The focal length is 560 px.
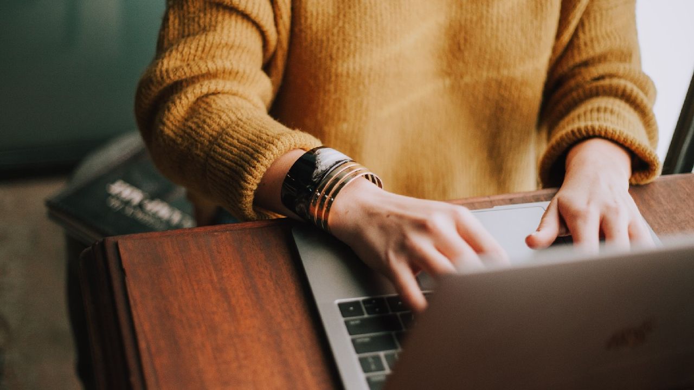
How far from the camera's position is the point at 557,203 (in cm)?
57

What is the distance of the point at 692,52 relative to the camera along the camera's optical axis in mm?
987

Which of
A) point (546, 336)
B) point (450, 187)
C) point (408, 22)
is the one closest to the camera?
point (546, 336)

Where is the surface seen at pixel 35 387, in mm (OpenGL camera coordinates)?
(-713, -440, -1283)

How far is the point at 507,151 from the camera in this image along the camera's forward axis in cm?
88

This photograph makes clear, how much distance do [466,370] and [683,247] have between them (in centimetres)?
15

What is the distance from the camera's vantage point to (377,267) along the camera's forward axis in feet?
1.58

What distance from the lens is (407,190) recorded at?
0.88m

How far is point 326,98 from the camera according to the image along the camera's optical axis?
29.8 inches

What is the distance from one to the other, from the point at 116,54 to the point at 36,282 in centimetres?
74

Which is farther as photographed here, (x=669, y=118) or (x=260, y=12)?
(x=669, y=118)

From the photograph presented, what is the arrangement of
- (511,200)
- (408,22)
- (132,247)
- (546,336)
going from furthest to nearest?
(408,22) → (511,200) → (132,247) → (546,336)

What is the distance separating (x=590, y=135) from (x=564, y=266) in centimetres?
43

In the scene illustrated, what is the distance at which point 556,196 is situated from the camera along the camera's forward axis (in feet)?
1.89

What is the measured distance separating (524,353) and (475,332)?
5 centimetres

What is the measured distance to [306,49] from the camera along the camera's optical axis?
73 centimetres

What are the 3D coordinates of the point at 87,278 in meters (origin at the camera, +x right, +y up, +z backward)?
(-0.22, -0.07, -0.47)

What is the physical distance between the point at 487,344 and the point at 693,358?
186 mm

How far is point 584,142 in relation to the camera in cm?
67

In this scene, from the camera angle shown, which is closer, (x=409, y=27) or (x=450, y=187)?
(x=409, y=27)

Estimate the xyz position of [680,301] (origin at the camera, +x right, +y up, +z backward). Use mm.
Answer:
(214, -68, -359)

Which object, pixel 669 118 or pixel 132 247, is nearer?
pixel 132 247

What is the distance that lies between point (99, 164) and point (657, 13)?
1.31 meters
